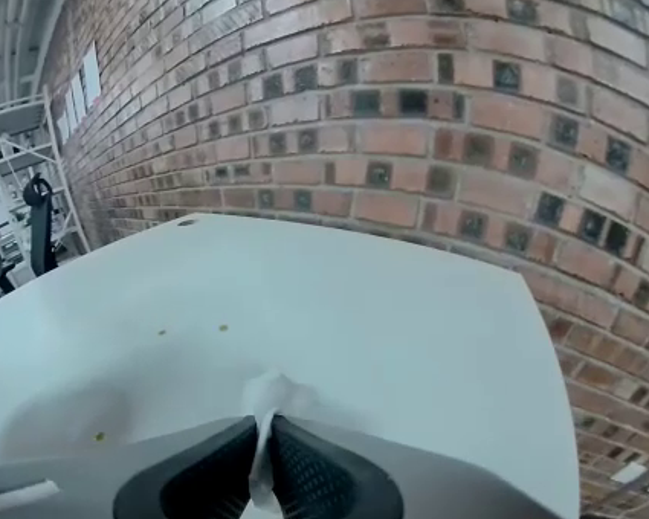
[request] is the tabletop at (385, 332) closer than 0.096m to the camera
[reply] no
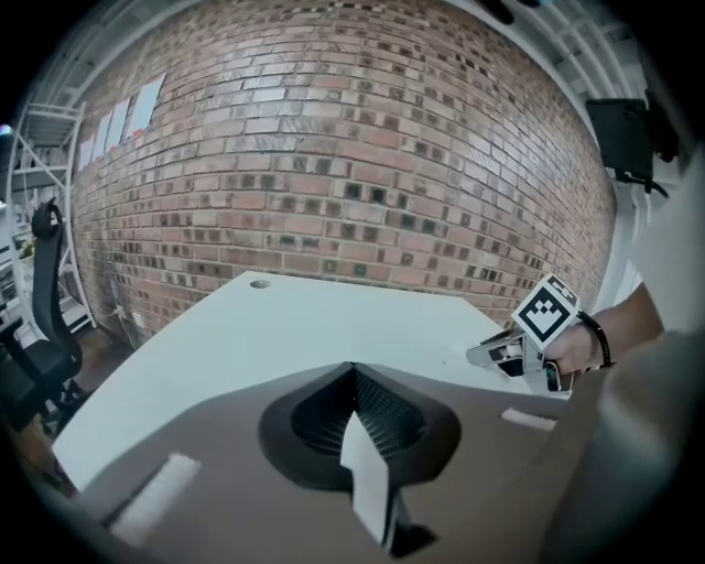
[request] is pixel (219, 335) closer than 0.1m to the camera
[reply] no
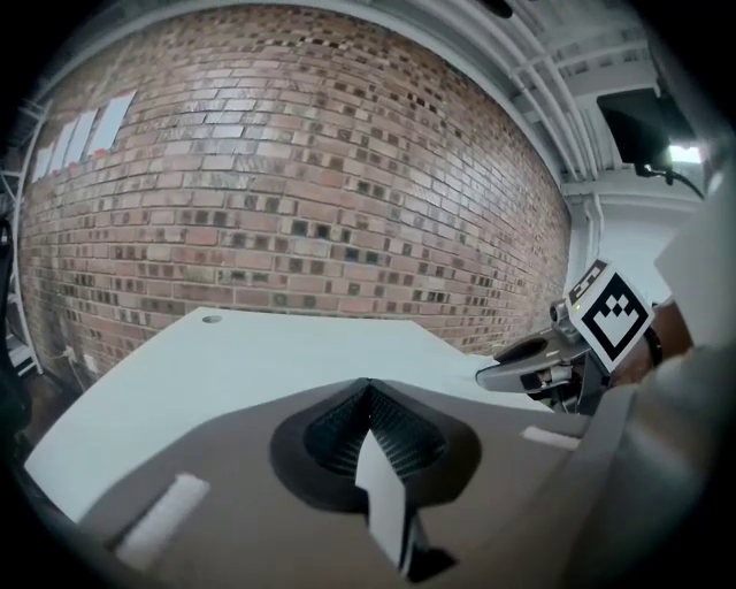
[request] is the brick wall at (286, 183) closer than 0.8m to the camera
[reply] yes
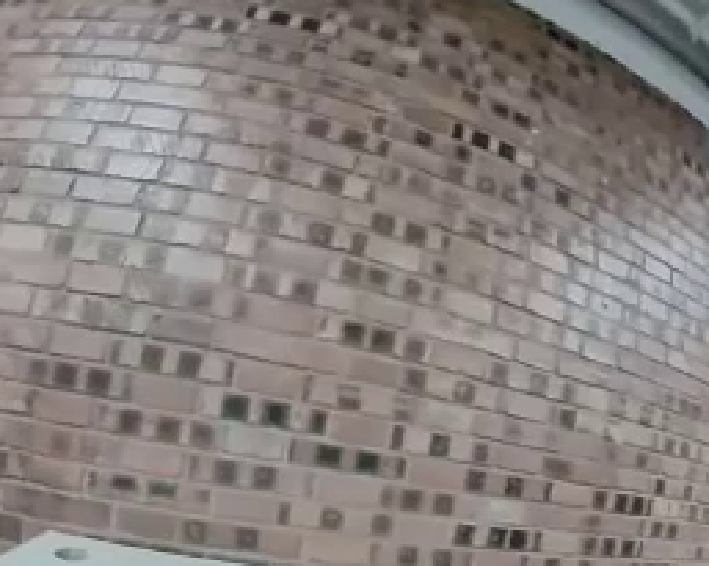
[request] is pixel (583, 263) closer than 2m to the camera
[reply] yes
